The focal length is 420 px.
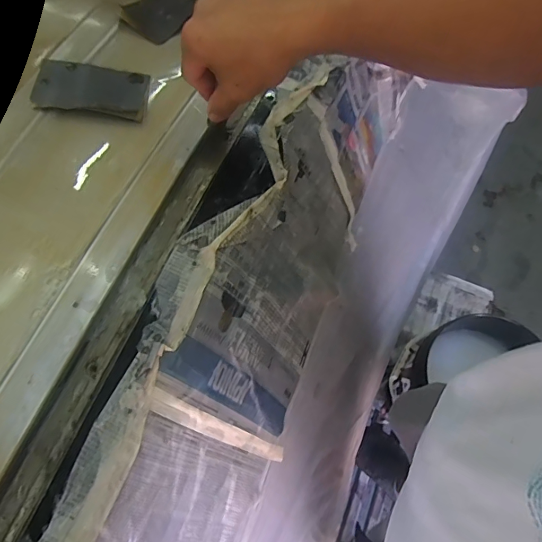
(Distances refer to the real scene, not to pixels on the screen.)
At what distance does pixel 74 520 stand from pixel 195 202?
0.30 meters

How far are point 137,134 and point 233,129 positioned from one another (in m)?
0.11

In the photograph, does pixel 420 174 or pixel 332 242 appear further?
pixel 420 174

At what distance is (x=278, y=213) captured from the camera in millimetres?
468

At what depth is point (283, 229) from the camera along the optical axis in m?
0.48

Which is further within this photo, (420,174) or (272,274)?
(420,174)

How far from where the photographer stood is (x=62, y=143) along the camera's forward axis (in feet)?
1.43

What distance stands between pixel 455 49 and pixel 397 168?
607mm

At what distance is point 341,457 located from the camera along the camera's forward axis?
839 millimetres

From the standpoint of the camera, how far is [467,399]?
0.43m

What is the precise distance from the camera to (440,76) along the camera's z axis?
0.31 meters

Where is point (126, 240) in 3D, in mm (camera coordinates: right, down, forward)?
(-141, -30, 409)

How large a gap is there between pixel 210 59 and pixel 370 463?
1.11 meters

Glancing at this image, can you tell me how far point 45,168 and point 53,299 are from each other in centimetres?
14.0

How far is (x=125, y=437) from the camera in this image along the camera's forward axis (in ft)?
1.11

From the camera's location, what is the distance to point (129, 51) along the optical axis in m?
0.50

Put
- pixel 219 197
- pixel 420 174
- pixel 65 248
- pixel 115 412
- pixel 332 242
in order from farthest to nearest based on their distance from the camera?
pixel 420 174 → pixel 332 242 → pixel 219 197 → pixel 65 248 → pixel 115 412

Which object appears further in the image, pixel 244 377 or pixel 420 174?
pixel 420 174

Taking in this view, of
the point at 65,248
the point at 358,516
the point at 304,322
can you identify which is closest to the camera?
the point at 65,248

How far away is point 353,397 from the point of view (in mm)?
839

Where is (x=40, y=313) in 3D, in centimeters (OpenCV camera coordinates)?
(-20.2, 3.7, 36.7)

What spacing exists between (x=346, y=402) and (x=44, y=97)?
27.06 inches

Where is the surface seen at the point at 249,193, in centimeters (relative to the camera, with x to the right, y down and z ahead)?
(-2.3, -8.2, 44.4)
